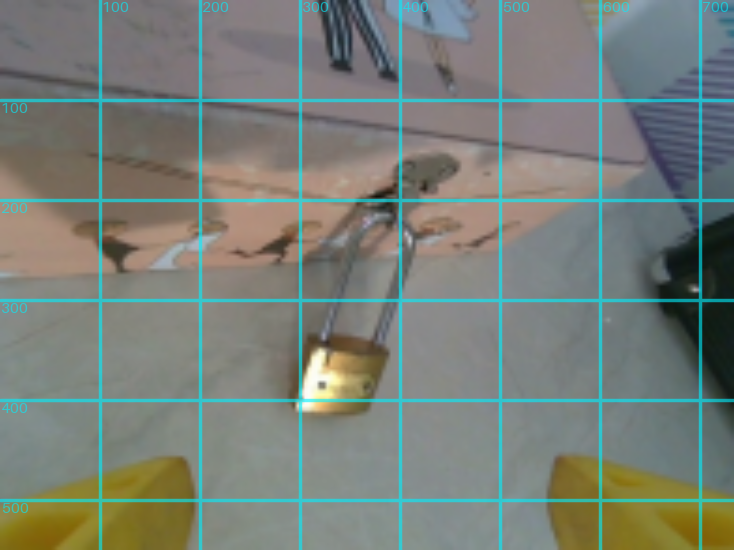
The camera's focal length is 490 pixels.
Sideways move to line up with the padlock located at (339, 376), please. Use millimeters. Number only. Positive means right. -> -10
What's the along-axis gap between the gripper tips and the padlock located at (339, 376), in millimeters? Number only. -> 69
